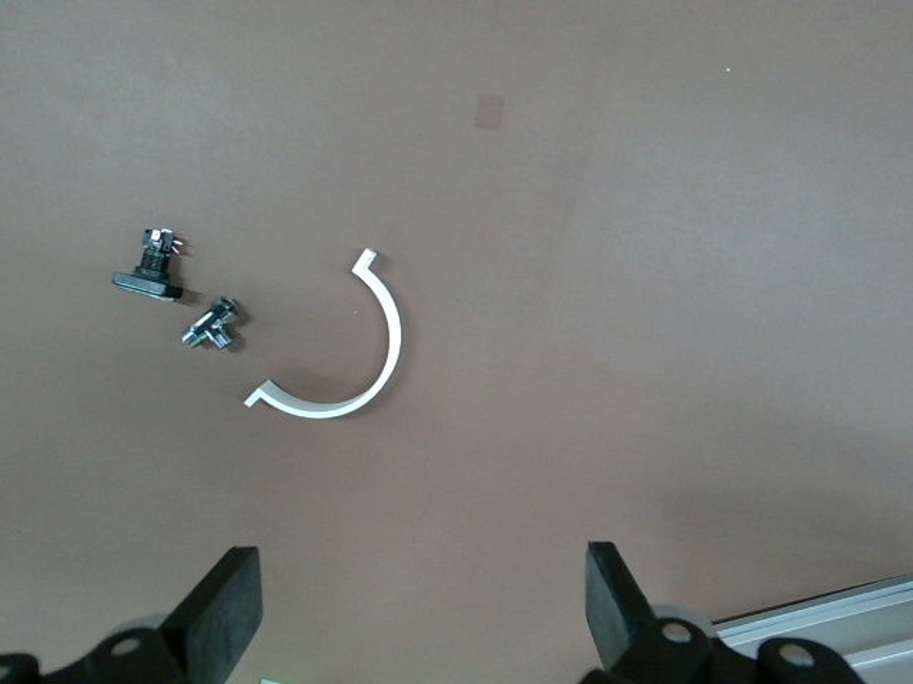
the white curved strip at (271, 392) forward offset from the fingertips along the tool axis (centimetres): 38.0
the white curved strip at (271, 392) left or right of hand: left
